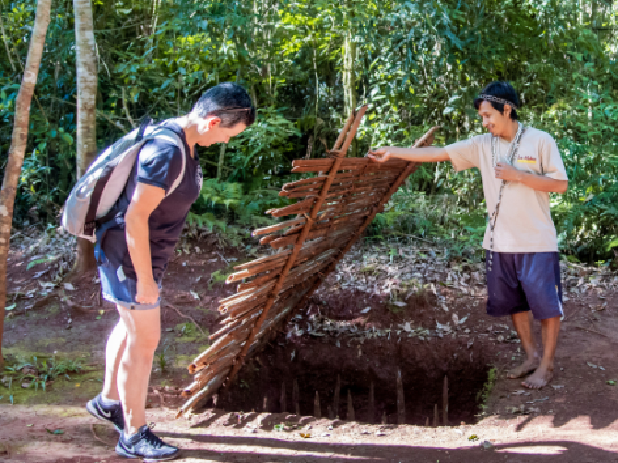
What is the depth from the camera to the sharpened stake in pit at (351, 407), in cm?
467.8
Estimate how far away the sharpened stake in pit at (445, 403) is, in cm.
462.5
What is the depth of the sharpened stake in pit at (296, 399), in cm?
478.9
